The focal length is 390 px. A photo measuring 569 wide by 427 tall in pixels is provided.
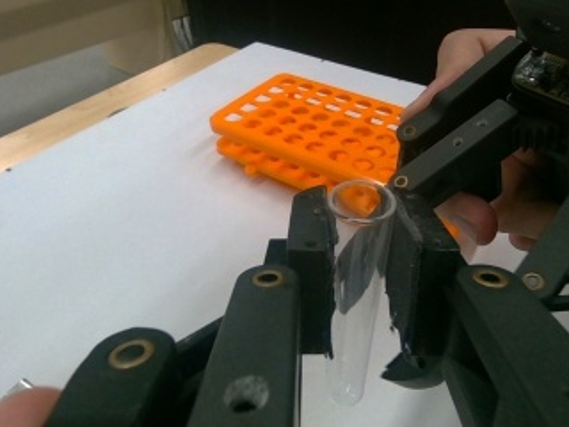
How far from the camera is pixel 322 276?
8.2 centimetres

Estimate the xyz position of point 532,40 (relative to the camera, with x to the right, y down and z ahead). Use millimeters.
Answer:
(76, -53, 111)

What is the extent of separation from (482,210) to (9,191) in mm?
400

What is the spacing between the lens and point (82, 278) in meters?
0.30

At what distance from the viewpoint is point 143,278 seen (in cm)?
29.5

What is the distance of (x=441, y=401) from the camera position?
0.22 metres

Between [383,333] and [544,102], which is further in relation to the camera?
[383,333]

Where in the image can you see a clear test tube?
[354,285]

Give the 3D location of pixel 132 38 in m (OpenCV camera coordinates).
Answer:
(-0.710, -0.824, 1.870)

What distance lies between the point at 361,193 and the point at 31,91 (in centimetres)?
229.5

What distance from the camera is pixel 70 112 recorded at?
518mm

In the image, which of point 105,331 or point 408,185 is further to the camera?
point 105,331

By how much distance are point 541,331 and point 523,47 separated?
0.385 ft

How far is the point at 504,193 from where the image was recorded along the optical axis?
6.39 inches

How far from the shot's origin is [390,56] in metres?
1.07

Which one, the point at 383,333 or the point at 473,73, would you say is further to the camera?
the point at 383,333

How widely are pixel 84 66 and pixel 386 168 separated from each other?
2.29 metres

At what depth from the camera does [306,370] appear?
23.6cm
